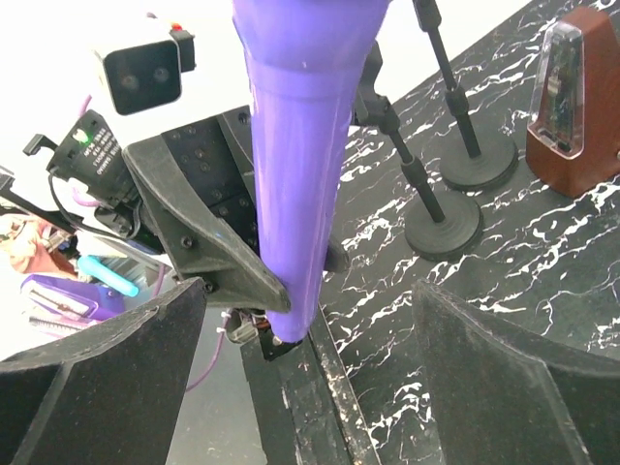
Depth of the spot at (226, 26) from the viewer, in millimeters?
About 625 mm.
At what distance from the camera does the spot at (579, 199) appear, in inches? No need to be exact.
About 18 in.
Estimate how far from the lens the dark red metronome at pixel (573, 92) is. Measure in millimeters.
About 384 mm.
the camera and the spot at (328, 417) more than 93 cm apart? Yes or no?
No.
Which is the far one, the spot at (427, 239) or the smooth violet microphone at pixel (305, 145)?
The spot at (427, 239).
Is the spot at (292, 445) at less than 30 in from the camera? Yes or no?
Yes.
